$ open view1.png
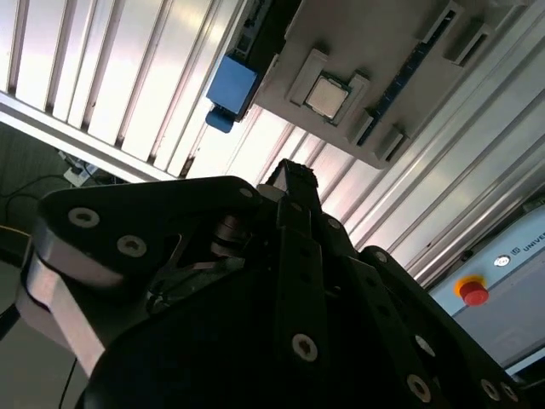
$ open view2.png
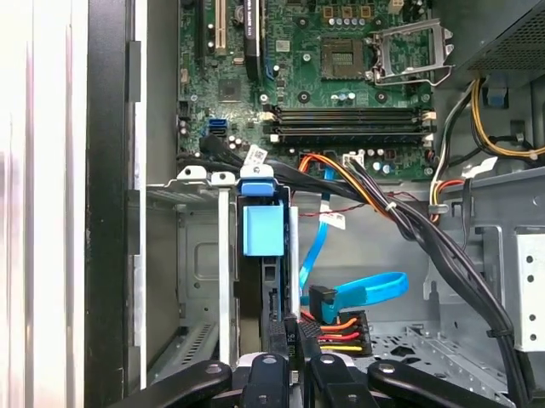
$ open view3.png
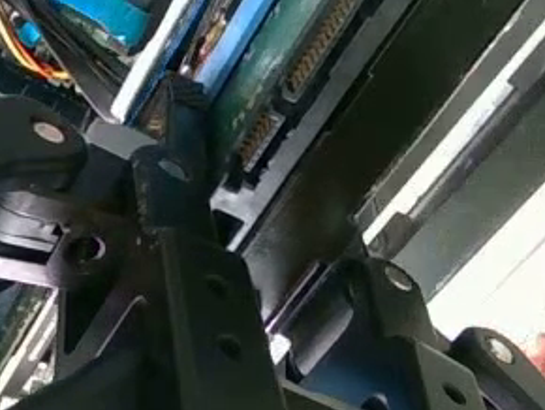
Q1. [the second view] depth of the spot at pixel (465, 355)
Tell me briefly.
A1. About 10.6 in from the camera.

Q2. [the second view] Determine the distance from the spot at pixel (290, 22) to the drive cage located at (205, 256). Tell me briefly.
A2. Best guess: 9.6 in.

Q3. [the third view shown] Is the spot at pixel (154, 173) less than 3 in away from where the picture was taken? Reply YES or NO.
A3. NO.

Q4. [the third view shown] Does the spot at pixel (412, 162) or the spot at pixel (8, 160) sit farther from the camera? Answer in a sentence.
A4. The spot at pixel (412, 162) is more distant.

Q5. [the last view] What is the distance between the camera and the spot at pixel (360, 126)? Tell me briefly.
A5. Roughly 5.0 in from the viewpoint.

